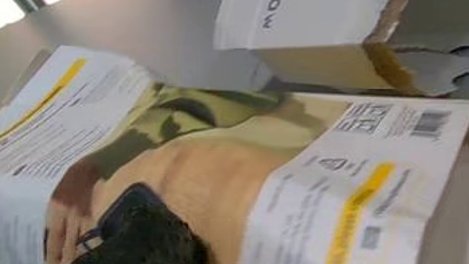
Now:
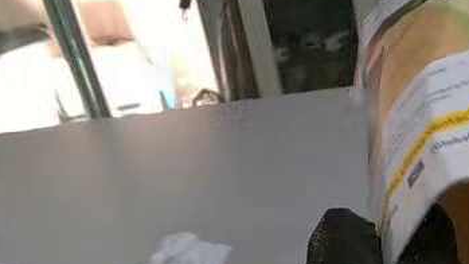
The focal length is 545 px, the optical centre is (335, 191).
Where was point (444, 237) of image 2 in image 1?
on the gripper
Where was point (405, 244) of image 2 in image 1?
on the gripper
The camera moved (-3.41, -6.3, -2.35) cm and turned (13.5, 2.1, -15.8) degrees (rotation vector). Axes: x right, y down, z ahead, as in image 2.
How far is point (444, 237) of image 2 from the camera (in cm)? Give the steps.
In image 1: it moves with the camera, so can't triangulate
Depth by eye ~ 7.8 cm
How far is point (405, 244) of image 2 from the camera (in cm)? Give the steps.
In image 1: it moves with the camera, so can't triangulate
Depth by eye ~ 7.6 cm
